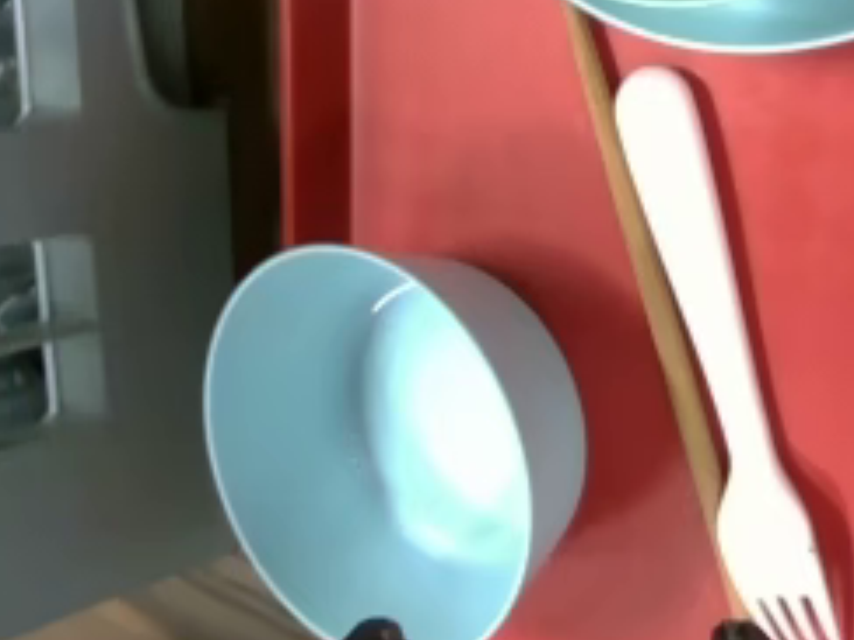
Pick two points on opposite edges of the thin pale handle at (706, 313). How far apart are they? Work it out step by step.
True span ≈ 10.4 cm
Edges: (645, 68), (746, 472)
Span in the image = √((746 - 645)² + (472 - 68)²) = 416 px
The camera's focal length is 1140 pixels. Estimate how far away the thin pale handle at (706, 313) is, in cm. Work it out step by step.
Depth = focal length · true span / span in the image = 1140 · 10.4 / 416 = 28.5 cm
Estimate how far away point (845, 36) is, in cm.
23.8
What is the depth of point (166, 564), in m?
0.394
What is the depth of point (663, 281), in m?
0.292
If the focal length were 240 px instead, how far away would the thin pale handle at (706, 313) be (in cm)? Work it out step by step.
Depth = focal length · true span / span in the image = 240 · 10.4 / 416 = 6.0 cm
